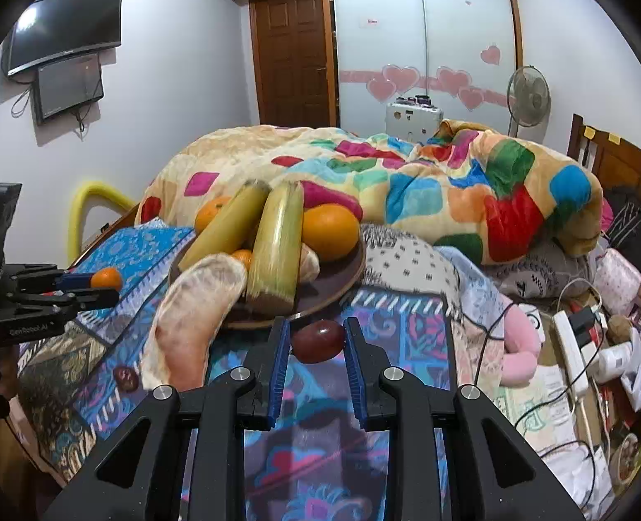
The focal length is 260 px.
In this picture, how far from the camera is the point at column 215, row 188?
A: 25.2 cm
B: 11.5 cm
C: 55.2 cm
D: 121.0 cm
C
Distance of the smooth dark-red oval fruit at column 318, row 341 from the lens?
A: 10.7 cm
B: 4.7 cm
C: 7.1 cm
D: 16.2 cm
A
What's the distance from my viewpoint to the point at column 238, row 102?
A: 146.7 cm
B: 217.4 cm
B
